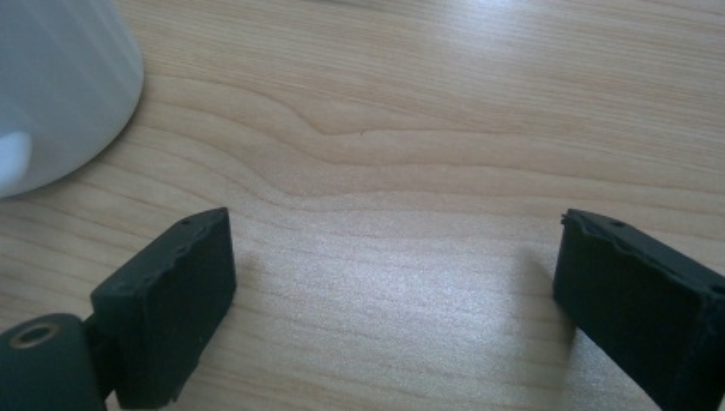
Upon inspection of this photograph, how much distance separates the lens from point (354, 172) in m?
0.12

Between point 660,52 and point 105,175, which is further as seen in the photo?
point 660,52

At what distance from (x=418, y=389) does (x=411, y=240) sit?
1.54 inches

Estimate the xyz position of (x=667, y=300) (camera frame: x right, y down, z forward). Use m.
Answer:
(0.050, 0.016, 0.060)

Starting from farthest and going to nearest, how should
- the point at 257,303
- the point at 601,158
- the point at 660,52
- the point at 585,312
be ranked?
the point at 660,52
the point at 601,158
the point at 257,303
the point at 585,312

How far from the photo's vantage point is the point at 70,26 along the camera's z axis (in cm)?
9.6

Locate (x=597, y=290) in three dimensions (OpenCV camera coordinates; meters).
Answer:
(0.048, 0.017, 0.075)

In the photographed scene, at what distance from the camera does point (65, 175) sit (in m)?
0.12

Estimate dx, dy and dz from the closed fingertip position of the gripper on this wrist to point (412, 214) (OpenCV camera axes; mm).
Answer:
(7, -4, 0)

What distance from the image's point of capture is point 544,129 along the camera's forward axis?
5.00 inches

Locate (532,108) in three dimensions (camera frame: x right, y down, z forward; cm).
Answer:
(6.0, -3.4, 13.1)

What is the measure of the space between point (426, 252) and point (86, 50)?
11.0cm

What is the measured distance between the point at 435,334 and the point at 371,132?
67 millimetres

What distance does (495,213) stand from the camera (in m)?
0.11

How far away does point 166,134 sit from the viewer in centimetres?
12.6

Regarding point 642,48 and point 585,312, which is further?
point 642,48

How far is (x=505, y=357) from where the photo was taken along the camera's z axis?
9.5cm

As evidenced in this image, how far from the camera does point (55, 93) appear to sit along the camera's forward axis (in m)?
0.10

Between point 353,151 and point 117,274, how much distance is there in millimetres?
78

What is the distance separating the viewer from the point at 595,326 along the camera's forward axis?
0.250ft

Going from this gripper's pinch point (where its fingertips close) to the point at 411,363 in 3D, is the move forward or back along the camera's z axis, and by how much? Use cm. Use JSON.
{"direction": "back", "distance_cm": 1.8}

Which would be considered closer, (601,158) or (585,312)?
(585,312)

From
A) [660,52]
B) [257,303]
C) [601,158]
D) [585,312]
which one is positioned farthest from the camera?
[660,52]

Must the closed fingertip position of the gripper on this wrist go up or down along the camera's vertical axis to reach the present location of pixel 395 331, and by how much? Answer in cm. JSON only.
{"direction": "down", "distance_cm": 2.7}

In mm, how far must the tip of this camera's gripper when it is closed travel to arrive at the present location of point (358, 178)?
19

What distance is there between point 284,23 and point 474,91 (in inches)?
3.20
